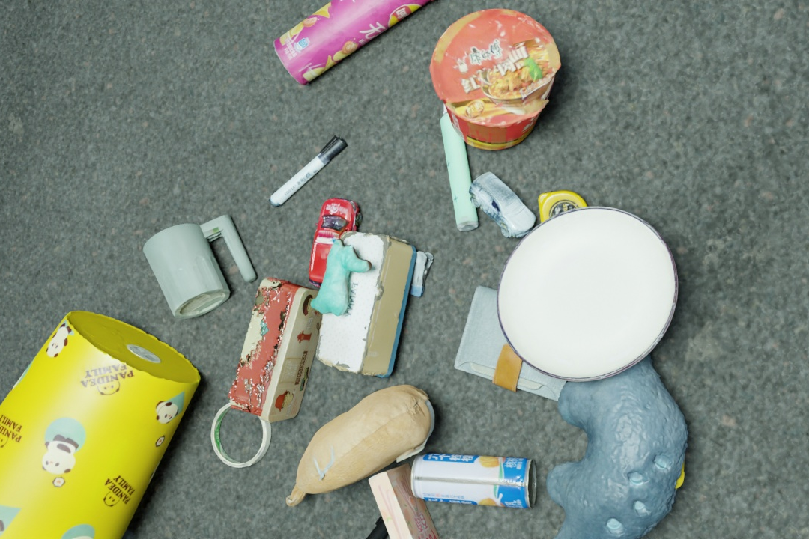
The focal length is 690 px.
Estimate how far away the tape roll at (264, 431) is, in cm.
90.6
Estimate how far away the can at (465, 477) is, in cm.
77.4
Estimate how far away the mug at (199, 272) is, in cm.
92.7
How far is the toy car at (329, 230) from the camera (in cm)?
87.6
